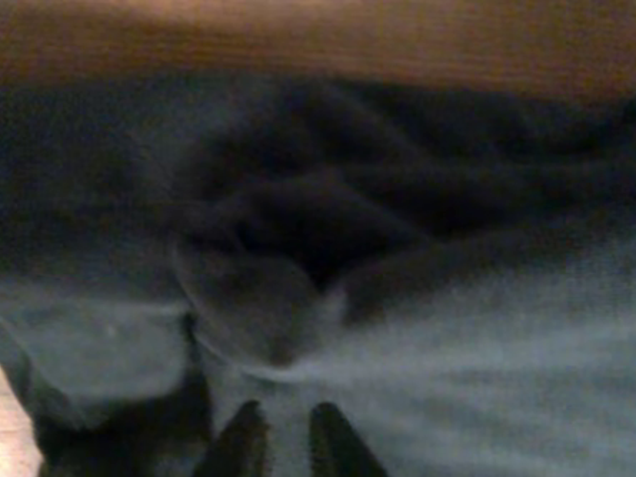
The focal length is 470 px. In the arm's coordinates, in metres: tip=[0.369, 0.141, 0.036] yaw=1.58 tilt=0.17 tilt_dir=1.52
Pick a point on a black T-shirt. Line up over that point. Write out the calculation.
Black T-shirt: at (478, 329)
Spot straight below the gripper: (272, 361)
Offset right in the picture ~ 0.050 m
Offset up in the picture ~ 0.008 m
Picture right, in the arm's axes = (cos(yaw), sin(yaw)) = (cos(1.58), sin(1.58)) = (-0.009, 1.000)
Picture up, in the arm's axes = (-sin(yaw), cos(yaw)) = (-1.000, -0.009)
Move = offset right * picture right + offset up * picture up = 0.050 * (-0.009, 1.000) + 0.008 * (-1.000, -0.009) = (-0.008, 0.050) m
Target = tip + move = (0.369, 0.141) + (-0.008, 0.050) = (0.361, 0.191) m
Distance to move = sqrt((-0.008)**2 + 0.050**2) = 0.051 m
Lined up already (within 0.02 m)? 0.051 >= 0.02, so no
